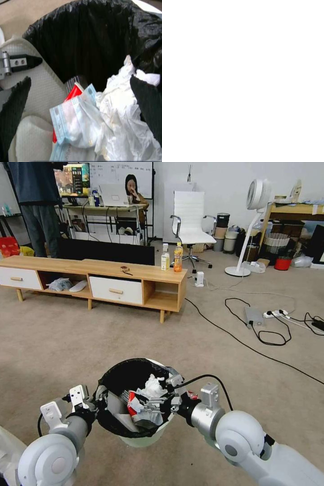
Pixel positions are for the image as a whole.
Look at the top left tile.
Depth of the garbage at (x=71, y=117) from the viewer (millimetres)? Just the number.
177
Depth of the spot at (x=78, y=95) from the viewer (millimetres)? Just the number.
192
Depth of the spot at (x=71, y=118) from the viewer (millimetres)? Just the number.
177
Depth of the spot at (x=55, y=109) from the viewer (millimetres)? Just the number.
184
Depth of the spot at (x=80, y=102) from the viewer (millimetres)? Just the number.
182
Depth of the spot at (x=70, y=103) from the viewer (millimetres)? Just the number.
184
